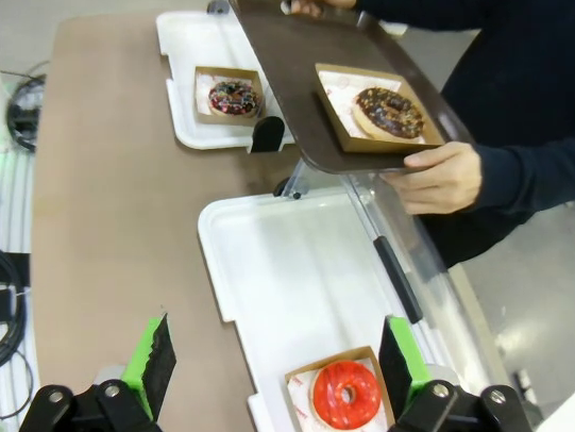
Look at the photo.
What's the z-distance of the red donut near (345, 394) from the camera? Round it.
The depth is 0.45 meters.
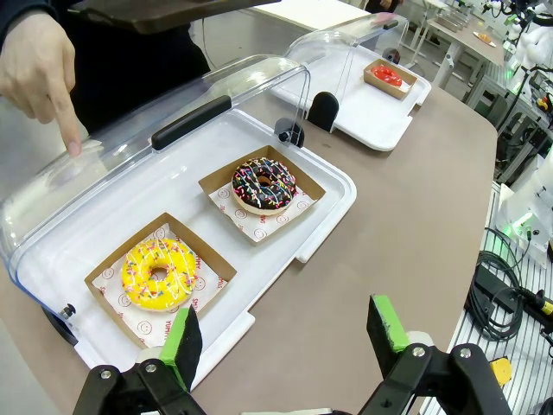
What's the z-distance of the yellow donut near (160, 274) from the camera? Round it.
The depth is 0.37 meters.
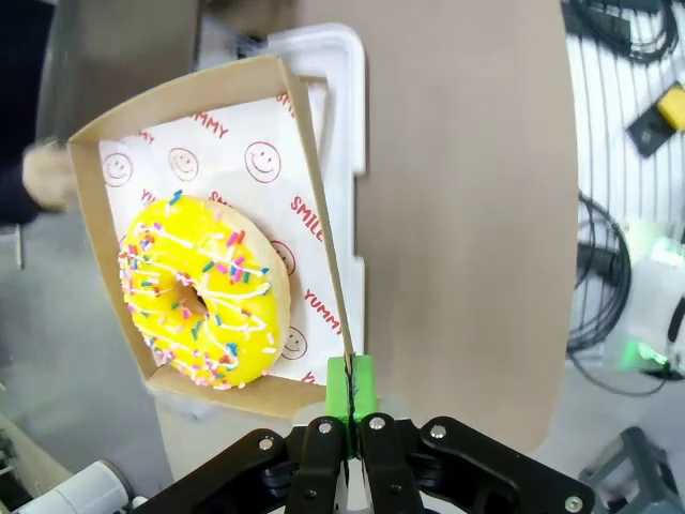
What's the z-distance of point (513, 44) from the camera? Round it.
The depth is 0.37 meters.
